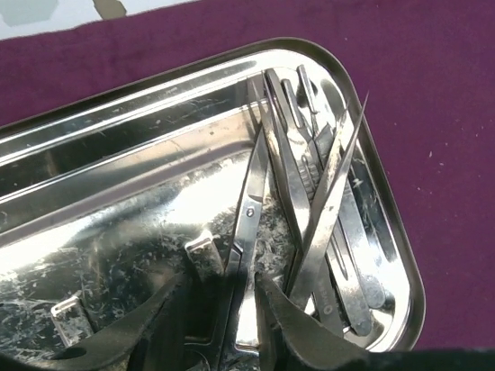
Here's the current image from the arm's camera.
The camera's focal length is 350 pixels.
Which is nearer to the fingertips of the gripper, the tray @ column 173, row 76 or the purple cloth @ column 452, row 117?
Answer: The nearer one: the tray.
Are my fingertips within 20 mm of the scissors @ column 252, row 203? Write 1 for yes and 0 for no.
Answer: 0
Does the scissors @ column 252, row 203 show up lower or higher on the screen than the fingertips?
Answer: In the 2D image, the scissors @ column 252, row 203 appears higher than the fingertips.
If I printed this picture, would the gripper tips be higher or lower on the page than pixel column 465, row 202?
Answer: In the picture, the gripper tips appear lower than pixel column 465, row 202.
